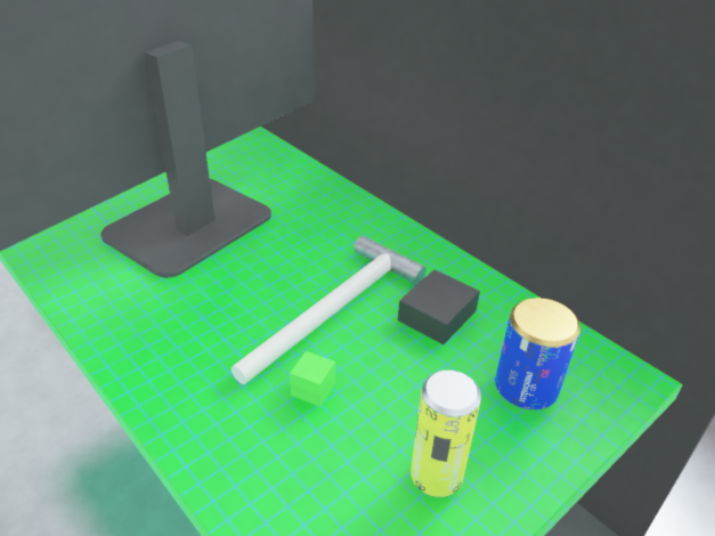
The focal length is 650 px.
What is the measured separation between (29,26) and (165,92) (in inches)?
7.01

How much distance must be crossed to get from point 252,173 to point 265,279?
0.293 m

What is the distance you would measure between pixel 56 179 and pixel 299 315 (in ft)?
1.116

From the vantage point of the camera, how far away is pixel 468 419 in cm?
56.9

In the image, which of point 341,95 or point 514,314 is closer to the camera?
point 514,314

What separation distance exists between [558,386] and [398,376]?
0.593 ft

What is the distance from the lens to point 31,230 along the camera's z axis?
2.564ft

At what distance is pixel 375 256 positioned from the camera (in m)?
0.920

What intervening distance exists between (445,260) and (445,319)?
17.2cm

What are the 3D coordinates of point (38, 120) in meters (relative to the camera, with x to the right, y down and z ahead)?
(-0.362, -0.167, 0.732)

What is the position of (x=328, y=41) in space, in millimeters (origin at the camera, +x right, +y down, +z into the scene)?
(-64, -509, 1454)

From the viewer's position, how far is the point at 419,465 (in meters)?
0.627

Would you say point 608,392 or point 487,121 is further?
point 487,121

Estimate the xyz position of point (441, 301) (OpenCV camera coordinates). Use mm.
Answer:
(107, 43, 820)

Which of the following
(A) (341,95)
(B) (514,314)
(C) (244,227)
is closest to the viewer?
(B) (514,314)

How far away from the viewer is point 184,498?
636 millimetres

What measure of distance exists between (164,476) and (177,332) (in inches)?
8.19

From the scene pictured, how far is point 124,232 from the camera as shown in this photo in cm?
96.4

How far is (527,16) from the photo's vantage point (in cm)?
105.1

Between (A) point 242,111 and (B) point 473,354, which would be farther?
(A) point 242,111

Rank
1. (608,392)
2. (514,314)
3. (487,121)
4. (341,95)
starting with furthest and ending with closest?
1. (341,95)
2. (487,121)
3. (608,392)
4. (514,314)

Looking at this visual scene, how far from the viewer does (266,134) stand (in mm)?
1243

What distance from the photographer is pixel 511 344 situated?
0.697 meters
